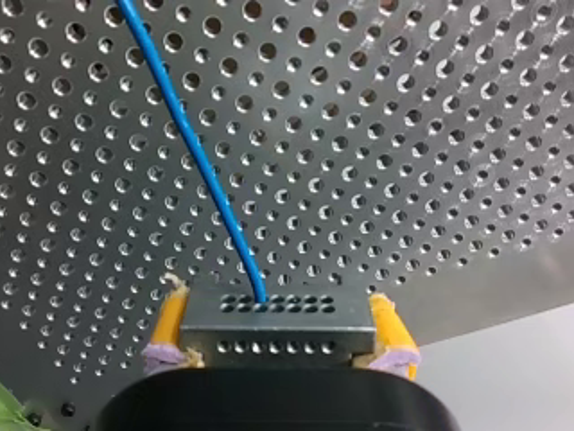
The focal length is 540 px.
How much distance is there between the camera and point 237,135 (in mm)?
276

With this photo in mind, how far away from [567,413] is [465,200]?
249 mm

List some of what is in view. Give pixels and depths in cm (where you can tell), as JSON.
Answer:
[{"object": "grey metal connector", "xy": [275, 334]}, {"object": "blue cable", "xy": [196, 148]}, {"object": "perforated table", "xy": [447, 162], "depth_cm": 29.2}]

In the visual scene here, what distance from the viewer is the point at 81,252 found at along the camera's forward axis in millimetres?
314

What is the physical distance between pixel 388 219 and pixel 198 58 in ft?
0.454

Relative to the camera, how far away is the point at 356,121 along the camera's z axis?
0.279 m

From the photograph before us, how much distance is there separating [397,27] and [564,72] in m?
0.087

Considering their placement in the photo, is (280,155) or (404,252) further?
(404,252)

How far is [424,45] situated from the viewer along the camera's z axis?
25.7 cm

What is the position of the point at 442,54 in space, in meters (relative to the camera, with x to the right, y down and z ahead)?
(0.073, -0.075, 0.260)

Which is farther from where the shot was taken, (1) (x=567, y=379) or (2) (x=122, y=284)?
(1) (x=567, y=379)

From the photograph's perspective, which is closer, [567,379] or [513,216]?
[513,216]

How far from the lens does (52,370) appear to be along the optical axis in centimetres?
36.8

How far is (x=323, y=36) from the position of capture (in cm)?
25.1

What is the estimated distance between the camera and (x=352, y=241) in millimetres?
321

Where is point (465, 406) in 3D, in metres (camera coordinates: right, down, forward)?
(0.140, 0.150, 0.425)

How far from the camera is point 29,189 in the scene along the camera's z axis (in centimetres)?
28.6

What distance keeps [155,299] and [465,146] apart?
20.5 centimetres
